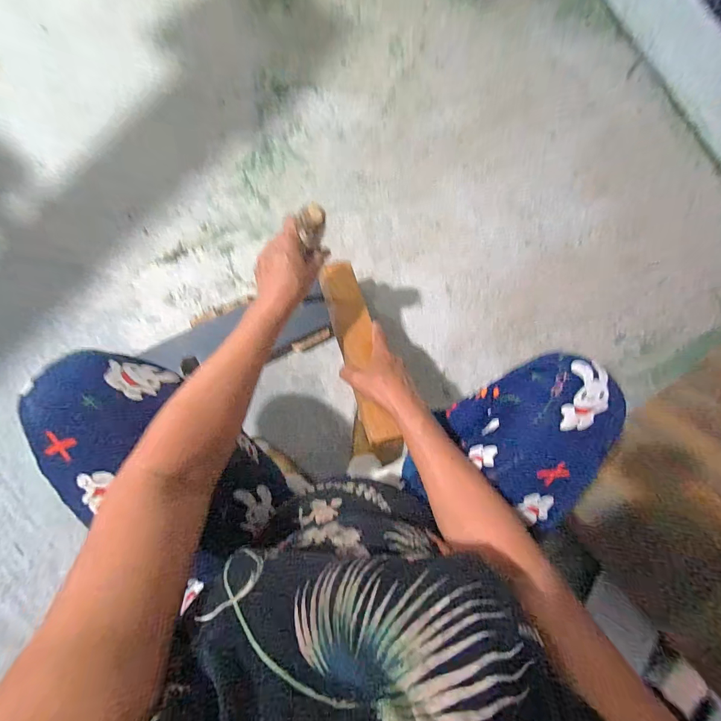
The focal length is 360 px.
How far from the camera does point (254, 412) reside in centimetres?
66.4

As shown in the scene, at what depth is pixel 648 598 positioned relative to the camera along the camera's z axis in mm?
656

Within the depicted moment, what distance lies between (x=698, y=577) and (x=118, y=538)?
856 millimetres

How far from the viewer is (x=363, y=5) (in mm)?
655

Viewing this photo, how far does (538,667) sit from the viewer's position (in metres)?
0.209

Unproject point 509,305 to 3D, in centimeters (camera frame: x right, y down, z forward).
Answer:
(29.2, -10.8, 71.2)

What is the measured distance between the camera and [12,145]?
0.621 m

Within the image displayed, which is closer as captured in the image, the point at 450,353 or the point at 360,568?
the point at 360,568

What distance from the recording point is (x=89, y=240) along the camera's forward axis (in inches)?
24.63

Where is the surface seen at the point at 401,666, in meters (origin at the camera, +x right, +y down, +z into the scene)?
(0.023, 0.176, 0.210)

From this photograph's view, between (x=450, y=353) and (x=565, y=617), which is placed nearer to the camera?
(x=565, y=617)

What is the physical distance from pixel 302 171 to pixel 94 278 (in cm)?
41.4

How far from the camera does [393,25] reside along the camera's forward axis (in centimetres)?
65.9

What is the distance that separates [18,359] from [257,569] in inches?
26.39

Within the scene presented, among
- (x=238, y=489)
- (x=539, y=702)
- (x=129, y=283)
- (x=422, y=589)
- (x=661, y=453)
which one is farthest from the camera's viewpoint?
(x=661, y=453)

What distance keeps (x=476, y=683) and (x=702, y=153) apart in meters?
1.003

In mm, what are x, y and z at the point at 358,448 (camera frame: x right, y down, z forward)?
(-3, 153, 636)

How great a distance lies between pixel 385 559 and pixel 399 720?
0.341ft

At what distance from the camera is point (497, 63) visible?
0.681m

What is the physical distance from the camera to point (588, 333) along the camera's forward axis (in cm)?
71.8

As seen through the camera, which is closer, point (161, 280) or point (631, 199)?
point (161, 280)

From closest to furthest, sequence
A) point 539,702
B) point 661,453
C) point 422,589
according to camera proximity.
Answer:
point 539,702 < point 422,589 < point 661,453

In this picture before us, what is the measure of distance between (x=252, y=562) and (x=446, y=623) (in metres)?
0.141
